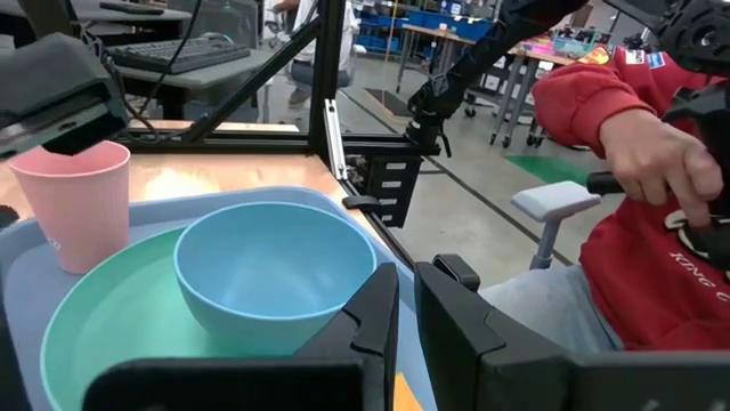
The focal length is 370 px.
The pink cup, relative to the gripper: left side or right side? left
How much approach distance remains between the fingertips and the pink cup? about 7.1 in
